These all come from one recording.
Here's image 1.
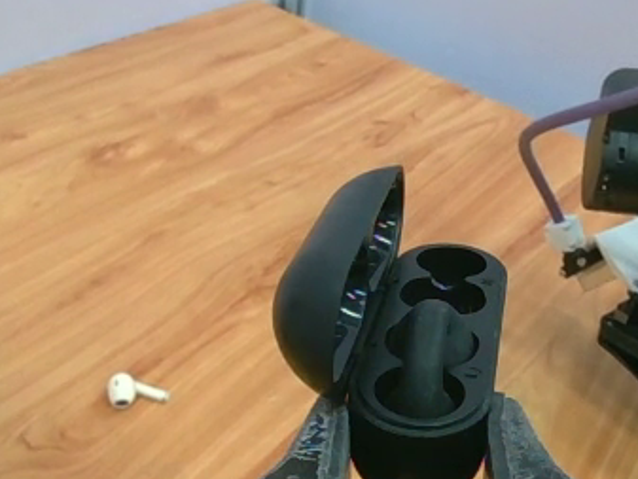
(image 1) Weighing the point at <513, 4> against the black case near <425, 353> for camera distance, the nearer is the black case near <425, 353>.
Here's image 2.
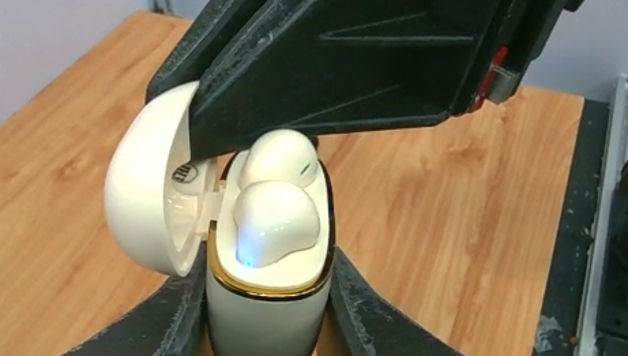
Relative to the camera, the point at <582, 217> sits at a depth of 25 inches.
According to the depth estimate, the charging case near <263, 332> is 4 inches from the camera.
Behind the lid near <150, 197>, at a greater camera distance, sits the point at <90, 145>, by 25 inches.
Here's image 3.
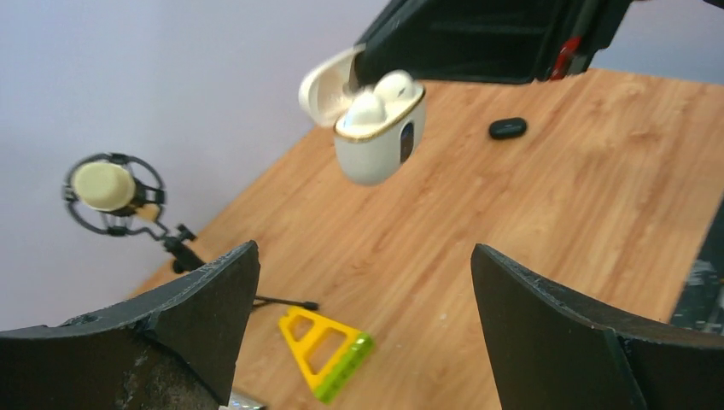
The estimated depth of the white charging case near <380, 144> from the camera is 6 inches.
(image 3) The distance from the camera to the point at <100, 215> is 16 inches.
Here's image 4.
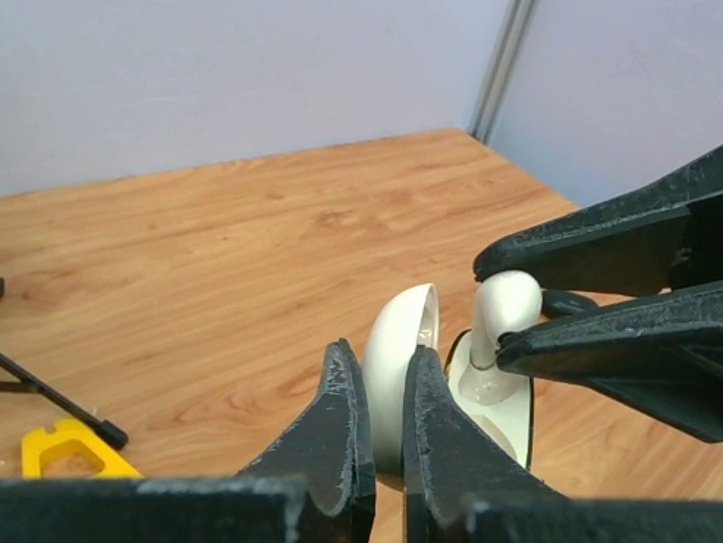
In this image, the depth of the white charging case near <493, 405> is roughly 6 inches.
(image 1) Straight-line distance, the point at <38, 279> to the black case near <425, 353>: 18 inches.
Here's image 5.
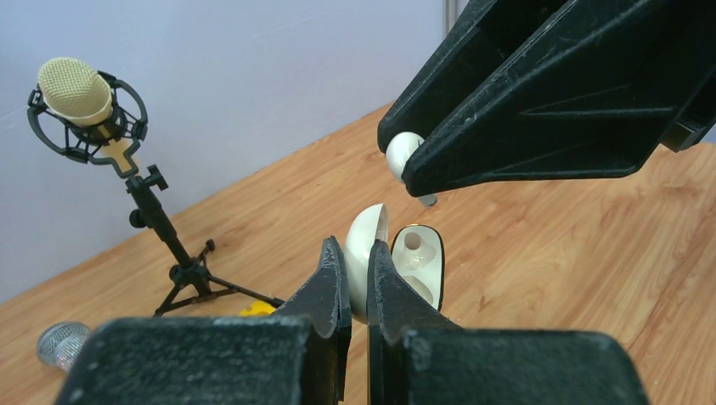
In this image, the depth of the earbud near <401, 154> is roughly 5 inches.
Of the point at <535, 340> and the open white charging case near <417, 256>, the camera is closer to the point at <535, 340>.
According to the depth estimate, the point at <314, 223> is 23 inches from the camera.
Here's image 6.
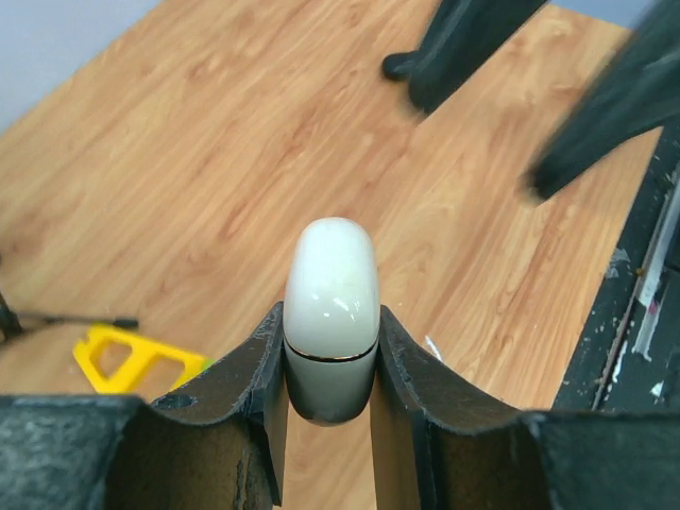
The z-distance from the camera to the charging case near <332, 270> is 4 inches.
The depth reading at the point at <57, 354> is 17 inches.
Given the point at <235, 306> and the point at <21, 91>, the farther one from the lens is the point at <21, 91>.
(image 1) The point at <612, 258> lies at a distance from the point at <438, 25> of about 20 inches.
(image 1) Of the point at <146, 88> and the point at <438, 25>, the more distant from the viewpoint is the point at <438, 25>.
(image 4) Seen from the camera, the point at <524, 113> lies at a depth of 39 inches.
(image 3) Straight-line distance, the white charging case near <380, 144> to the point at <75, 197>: 16 inches.
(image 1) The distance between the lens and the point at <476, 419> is 5 inches.
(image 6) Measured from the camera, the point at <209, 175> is 21 inches away.
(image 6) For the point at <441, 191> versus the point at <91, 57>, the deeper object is the point at <91, 57>.
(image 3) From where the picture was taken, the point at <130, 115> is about 22 inches away.
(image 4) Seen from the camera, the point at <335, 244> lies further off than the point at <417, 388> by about 22 inches.
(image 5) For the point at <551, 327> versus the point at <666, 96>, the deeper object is the point at <551, 327>.
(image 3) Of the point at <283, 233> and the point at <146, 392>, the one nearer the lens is the point at <146, 392>.
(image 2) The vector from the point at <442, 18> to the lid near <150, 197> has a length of 4 inches.
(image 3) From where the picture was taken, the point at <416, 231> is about 23 inches away.
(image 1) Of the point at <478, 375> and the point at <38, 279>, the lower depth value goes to the point at <478, 375>.
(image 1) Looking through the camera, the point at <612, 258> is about 19 inches away.
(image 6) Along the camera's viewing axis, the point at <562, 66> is 24 inches out.
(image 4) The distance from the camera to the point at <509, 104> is 39 inches.
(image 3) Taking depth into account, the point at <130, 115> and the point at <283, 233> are 12 inches apart.
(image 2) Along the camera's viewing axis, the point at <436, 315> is 22 inches out.
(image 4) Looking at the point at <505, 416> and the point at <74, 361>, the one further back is the point at <74, 361>.
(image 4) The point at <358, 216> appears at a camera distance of 29 inches.
